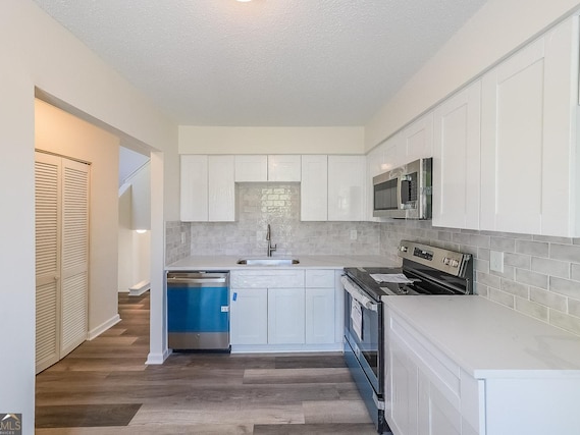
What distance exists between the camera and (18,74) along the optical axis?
1.26 metres

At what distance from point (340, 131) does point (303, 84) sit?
1.23 meters

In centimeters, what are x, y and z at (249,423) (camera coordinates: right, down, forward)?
(-28, 140, 199)

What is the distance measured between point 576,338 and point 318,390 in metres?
1.72

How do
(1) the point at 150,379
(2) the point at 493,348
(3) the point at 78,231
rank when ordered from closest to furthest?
(2) the point at 493,348 < (1) the point at 150,379 < (3) the point at 78,231

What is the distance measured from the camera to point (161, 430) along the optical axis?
1912 millimetres

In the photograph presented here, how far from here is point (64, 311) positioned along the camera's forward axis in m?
2.83

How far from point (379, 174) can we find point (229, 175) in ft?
5.31

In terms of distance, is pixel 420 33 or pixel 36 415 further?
pixel 36 415

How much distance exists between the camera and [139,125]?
92.9 inches

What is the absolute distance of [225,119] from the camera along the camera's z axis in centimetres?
300

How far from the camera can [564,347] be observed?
3.80 ft

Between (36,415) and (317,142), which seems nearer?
(36,415)

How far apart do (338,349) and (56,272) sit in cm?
286

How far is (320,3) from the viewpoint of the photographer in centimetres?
137

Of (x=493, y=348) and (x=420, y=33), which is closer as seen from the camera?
(x=493, y=348)

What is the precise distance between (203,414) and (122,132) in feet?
6.99

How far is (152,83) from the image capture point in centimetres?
218

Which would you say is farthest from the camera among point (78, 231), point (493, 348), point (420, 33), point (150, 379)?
point (78, 231)

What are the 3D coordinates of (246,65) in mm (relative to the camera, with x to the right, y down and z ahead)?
(-290, -999, 1920)

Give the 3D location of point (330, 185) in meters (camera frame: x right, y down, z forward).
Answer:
(0.47, -0.36, 3.38)

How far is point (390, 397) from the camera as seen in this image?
5.88ft

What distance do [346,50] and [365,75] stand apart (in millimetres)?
400
